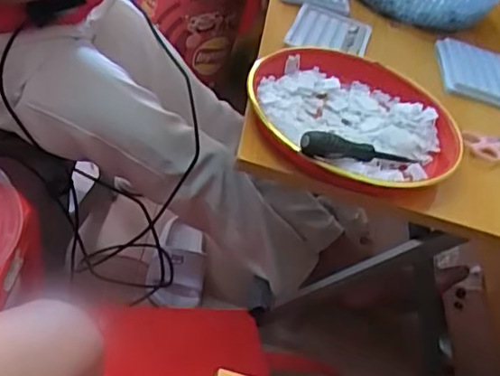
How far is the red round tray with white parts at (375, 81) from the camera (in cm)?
58.3
